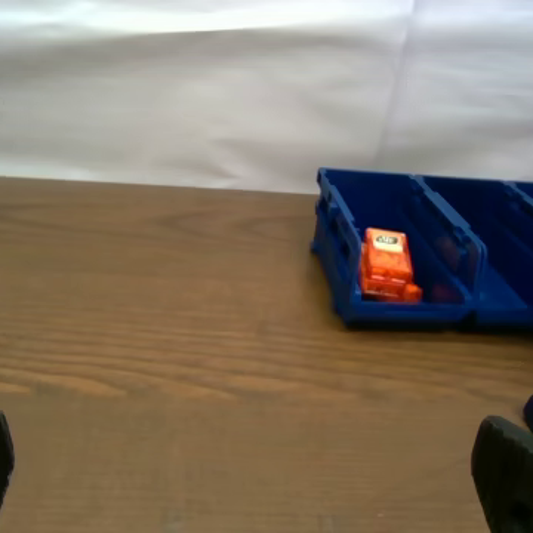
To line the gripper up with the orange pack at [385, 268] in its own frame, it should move 10.9 centimetres right and 10.7 centimetres down.
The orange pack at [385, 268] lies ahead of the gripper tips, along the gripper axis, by 29.7 centimetres.
